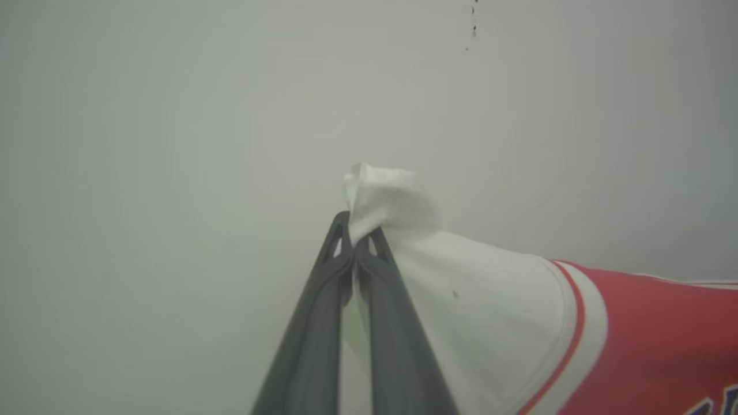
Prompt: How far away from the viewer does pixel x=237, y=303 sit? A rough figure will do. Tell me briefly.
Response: Along the camera's viewing axis, pixel x=237, y=303 is 415 millimeters out.

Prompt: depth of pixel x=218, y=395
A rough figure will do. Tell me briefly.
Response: The camera sees pixel x=218, y=395 at a depth of 436 millimeters.

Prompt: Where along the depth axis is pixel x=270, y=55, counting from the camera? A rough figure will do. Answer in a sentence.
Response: As far as I can tell, pixel x=270, y=55 is 363 millimeters from the camera.

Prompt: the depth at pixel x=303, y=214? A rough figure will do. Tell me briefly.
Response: The camera's distance to pixel x=303, y=214 comes out to 385 millimeters.

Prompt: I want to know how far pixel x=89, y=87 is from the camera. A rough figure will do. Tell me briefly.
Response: Measured from the camera, pixel x=89, y=87 is 281 millimeters away.

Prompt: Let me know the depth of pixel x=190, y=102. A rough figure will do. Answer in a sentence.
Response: Seen from the camera, pixel x=190, y=102 lies at a depth of 328 millimeters.

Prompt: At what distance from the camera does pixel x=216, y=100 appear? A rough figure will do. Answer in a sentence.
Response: Seen from the camera, pixel x=216, y=100 lies at a depth of 344 millimeters.

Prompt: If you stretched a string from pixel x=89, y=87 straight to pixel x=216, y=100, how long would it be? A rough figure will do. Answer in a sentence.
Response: The vector from pixel x=89, y=87 to pixel x=216, y=100 has a length of 123 millimeters.

